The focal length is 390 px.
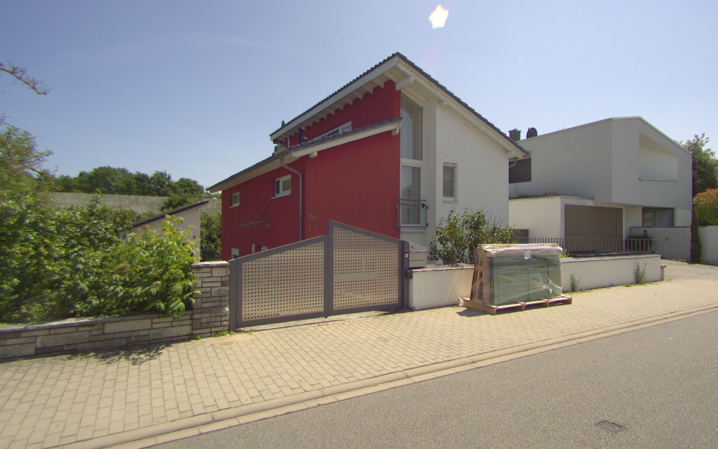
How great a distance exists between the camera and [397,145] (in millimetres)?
12553

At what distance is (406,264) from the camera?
7.24m

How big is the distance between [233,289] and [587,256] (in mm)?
9194

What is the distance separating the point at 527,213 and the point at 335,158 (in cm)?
1230

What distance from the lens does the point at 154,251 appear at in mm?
5599

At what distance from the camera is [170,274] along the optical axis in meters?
5.09

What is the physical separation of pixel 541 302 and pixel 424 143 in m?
6.80

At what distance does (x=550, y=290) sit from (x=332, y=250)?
4.97 metres

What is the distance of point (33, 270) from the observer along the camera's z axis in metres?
5.10

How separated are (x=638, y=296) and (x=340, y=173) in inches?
318

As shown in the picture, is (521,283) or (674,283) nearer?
(521,283)

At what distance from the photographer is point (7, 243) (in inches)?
198

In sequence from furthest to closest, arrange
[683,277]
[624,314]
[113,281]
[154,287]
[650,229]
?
[650,229] > [683,277] > [624,314] > [113,281] > [154,287]

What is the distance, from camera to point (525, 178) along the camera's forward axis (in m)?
23.7

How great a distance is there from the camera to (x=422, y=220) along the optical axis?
13155mm

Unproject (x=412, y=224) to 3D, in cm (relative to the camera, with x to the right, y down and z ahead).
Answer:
(178, -1, 1281)

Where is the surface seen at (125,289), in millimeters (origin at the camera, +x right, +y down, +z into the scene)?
(-2978, 795, 4975)

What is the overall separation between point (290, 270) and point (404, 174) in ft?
26.1

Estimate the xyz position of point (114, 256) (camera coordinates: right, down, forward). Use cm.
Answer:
(-355, 45, 568)

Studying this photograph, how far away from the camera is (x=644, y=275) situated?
39.3ft

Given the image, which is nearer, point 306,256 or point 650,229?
point 306,256

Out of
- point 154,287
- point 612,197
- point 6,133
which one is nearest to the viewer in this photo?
point 154,287

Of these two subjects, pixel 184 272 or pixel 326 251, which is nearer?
pixel 184 272
